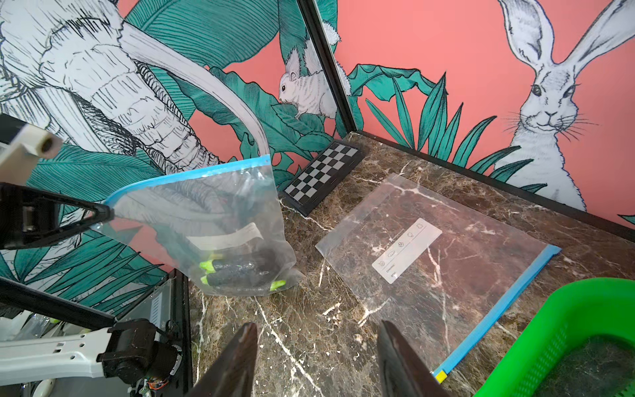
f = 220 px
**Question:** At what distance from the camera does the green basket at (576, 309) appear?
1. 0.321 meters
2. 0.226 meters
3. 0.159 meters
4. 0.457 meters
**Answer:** 2.

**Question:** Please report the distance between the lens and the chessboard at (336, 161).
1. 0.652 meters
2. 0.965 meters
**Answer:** 1.

